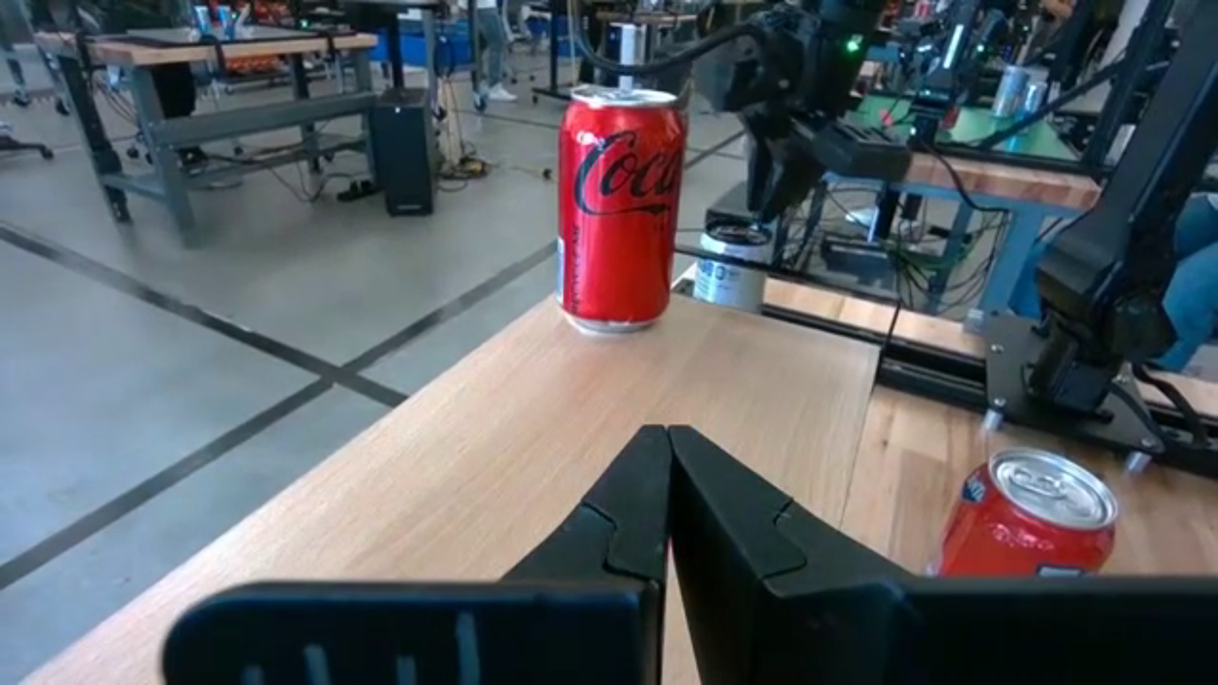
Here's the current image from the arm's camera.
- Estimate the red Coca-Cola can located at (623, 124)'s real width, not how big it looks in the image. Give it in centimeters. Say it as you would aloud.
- Five centimetres
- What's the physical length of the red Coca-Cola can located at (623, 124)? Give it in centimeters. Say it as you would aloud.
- Eleven centimetres
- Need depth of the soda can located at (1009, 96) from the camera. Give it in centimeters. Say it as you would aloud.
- One hundred eighty-one centimetres
